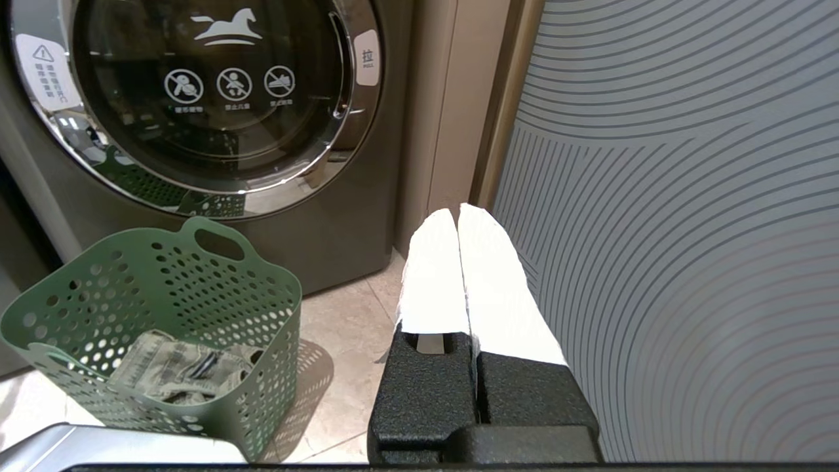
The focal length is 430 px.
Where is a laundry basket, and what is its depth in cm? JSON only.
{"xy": [144, 282], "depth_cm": 83.0}
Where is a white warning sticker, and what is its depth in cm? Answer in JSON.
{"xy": [44, 66], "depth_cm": 58.2}
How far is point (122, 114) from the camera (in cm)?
65.7
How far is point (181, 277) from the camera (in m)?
0.836
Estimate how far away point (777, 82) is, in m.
0.331
